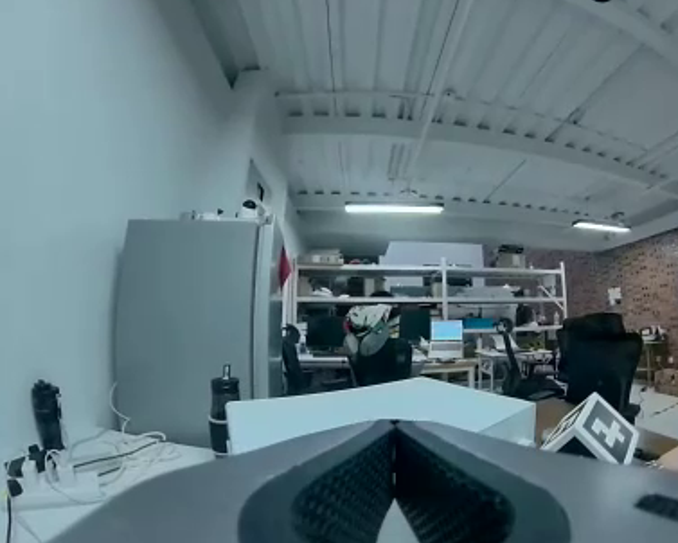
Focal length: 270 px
Please compute the straight-line distance between the spot at pixel column 630, row 407 and the spot at pixel column 545, row 329.
Options: 5.72 metres | 2.83 metres
2.83 metres
Where along the depth axis is the spot at pixel column 562, row 195, counting from the camera?
Options: 5.84 metres | 3.00 metres
3.00 metres
how far is it the spot at pixel column 504, row 47 to the spot at pixel column 312, row 256
Options: 2.92 metres | 1.47 metres | 0.74 metres | 0.37 metres
2.92 metres
